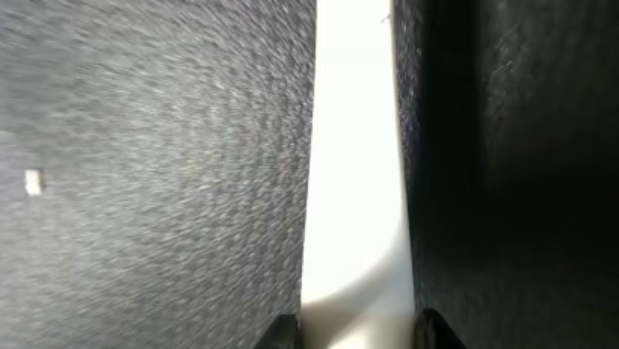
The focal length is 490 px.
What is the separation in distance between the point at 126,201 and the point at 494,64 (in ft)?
0.330

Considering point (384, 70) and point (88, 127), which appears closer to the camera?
point (384, 70)

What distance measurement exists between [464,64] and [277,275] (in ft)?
0.239

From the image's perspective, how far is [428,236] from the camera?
12.3 centimetres

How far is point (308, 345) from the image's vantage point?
0.087m

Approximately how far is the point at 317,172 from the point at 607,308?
88 mm

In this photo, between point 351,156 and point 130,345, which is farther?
point 130,345

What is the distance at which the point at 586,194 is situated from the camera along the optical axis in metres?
0.111

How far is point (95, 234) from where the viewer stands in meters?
0.141

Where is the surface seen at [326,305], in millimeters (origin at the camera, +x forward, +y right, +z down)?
(86, 3, 23)

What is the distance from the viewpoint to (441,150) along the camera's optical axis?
4.56 inches

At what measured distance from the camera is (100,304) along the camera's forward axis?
0.148m

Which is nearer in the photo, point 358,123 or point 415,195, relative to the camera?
point 358,123

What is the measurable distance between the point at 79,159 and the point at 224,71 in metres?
0.047

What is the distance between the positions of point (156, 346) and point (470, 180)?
4.02 inches

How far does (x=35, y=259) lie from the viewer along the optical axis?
0.147 metres

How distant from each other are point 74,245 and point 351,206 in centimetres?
9.4

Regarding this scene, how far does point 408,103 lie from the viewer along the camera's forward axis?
0.115 meters

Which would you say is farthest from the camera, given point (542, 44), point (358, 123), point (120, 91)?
point (120, 91)

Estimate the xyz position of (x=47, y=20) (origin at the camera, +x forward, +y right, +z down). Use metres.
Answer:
(0.126, -0.064, -0.038)

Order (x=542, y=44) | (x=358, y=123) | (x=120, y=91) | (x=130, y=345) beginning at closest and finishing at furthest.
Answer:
(x=358, y=123) < (x=542, y=44) < (x=120, y=91) < (x=130, y=345)

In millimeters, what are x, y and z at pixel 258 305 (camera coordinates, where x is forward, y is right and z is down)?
(138, -14, 36)

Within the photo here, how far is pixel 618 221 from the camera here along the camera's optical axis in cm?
11.2
